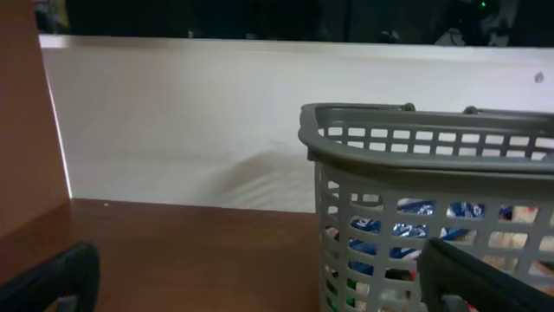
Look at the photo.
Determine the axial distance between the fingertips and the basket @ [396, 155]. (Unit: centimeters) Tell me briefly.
The basket @ [396, 155] lies ahead of the gripper tips, along the gripper axis, by 9.7 cm.
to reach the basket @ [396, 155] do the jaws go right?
Yep
